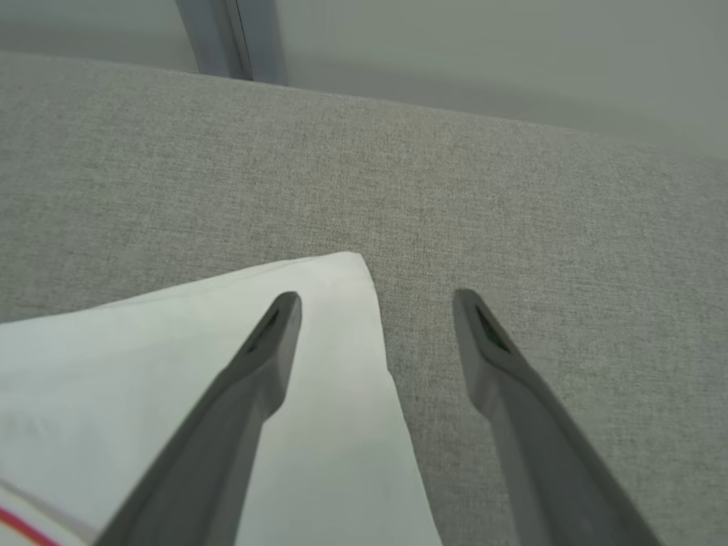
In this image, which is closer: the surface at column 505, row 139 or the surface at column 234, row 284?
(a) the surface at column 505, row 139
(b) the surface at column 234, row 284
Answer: b
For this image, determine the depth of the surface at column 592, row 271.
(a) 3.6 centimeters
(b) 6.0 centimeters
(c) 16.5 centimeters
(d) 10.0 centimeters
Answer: c
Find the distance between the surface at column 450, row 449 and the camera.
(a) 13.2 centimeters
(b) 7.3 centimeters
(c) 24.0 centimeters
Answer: a
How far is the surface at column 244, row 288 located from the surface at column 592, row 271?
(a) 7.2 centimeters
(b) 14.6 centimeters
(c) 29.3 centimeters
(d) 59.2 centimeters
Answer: b
